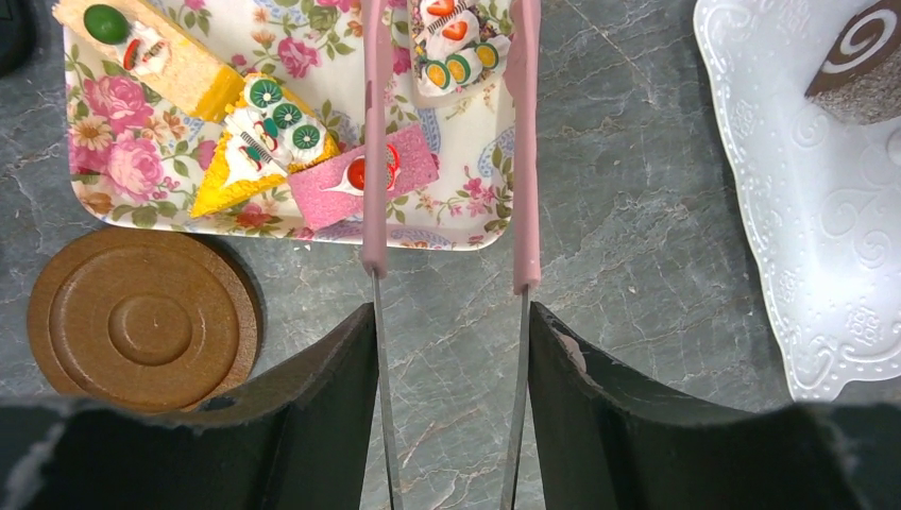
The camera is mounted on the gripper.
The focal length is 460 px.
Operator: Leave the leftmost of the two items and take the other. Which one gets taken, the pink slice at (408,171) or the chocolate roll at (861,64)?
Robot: The chocolate roll.
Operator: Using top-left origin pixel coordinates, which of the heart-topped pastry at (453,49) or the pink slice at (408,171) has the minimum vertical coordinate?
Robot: The heart-topped pastry.
